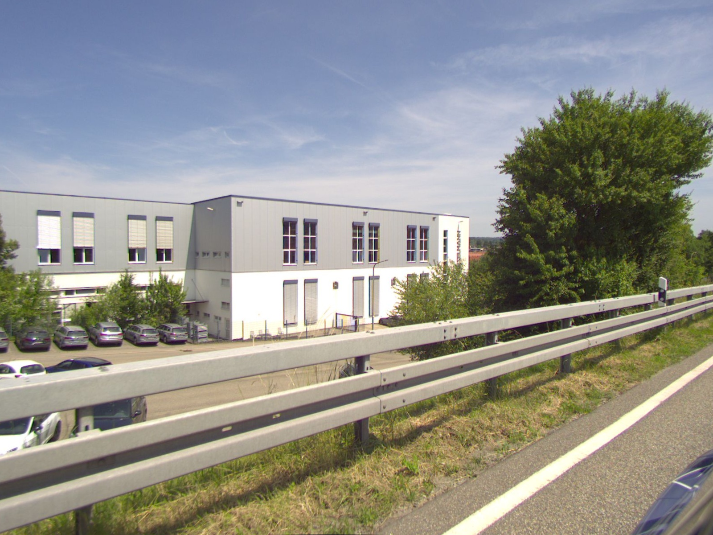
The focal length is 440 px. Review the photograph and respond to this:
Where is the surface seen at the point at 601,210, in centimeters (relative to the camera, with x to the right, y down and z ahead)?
(1158, -258, 2166)

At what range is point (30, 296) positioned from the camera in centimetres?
3390

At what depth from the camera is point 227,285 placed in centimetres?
4709

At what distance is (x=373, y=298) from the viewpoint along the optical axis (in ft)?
174

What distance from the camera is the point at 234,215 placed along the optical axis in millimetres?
46255

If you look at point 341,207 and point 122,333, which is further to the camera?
point 341,207

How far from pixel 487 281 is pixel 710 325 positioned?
9.37m

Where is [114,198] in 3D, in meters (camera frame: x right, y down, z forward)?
(-26.55, -7.26, 46.93)

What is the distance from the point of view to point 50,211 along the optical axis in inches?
1684

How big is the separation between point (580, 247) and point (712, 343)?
1332 cm

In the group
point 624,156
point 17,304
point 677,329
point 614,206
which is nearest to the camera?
point 677,329

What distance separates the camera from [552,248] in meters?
19.4

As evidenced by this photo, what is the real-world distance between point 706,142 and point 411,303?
14.1 meters

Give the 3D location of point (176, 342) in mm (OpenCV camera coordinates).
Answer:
(-15704, 6286, 37767)

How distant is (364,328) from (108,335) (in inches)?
1206

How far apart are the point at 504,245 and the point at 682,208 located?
885cm

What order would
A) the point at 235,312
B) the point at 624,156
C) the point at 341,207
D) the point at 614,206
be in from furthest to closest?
the point at 341,207, the point at 235,312, the point at 614,206, the point at 624,156

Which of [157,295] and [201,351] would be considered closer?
[201,351]

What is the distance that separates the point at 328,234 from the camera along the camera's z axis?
55323mm

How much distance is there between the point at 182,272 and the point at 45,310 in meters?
18.3

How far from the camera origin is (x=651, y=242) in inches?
828

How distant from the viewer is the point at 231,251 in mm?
46123

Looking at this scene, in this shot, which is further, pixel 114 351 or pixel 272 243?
pixel 272 243
